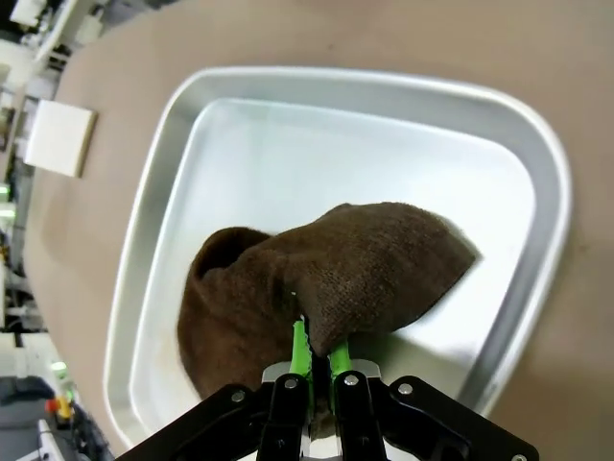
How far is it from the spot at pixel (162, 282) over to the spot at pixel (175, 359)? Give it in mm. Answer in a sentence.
I'd say 69 mm.

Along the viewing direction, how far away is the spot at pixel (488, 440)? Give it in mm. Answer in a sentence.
That's 67 mm.

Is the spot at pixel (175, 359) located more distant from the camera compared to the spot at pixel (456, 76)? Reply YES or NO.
YES.

